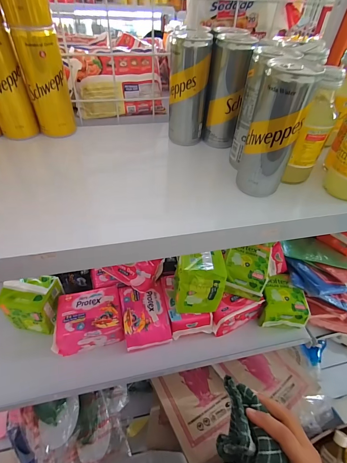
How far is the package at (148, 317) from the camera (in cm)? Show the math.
Opposite edges: (127, 287), (136, 350)
Physical size ≈ 13.8 cm
Apparent size = √((136 − 127)² + (350 − 287)²) = 64 px
Focal length ≈ 260 px
Depth = focal length × physical size ÷ apparent size = 260 × 13.8 ÷ 64 = 56.1 cm
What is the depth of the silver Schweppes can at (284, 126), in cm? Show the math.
Opposite edges: (299, 58), (246, 194)
Physical size ≈ 15.9 cm
Apparent size = √((299 − 246)² + (194 − 58)²) = 146 px
Depth = focal length × physical size ÷ apparent size = 260 × 15.9 ÷ 146 = 28.3 cm
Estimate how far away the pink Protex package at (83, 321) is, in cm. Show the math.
Opposite edges: (53, 331), (123, 331)
Physical size ≈ 14.9 cm
Apparent size = 123 − 53 = 70 px
Depth = focal length × physical size ÷ apparent size = 260 × 14.9 ÷ 70 = 55.3 cm
